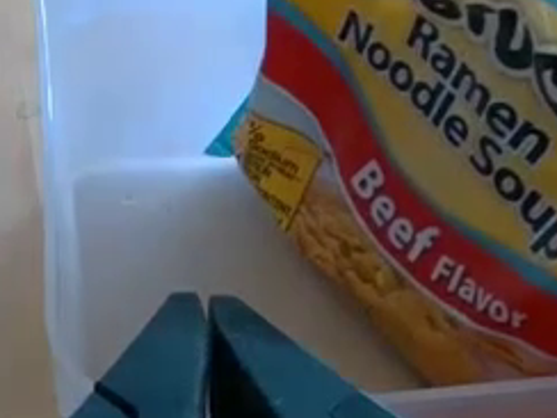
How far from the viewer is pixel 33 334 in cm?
18.0

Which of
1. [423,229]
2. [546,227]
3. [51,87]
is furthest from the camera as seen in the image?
[51,87]

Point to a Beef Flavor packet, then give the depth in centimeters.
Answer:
[487,161], 14.9 centimeters

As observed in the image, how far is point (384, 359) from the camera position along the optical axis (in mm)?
198

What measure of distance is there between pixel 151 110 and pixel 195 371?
0.569 feet

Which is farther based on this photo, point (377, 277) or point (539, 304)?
point (377, 277)

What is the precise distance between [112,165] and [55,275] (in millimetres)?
48

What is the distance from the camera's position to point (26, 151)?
21.9cm

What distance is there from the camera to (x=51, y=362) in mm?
176

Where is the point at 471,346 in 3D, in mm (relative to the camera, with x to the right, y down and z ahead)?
(40, 29, 168)

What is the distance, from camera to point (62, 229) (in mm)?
196

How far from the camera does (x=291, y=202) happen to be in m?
0.20

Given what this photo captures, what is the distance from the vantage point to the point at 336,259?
19.1cm

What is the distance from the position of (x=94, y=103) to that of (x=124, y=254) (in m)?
0.06

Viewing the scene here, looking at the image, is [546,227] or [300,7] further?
[300,7]

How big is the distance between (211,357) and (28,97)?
0.17 metres

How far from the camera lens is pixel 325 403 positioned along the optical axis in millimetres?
75

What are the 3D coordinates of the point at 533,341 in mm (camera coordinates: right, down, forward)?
(49, 26, 157)
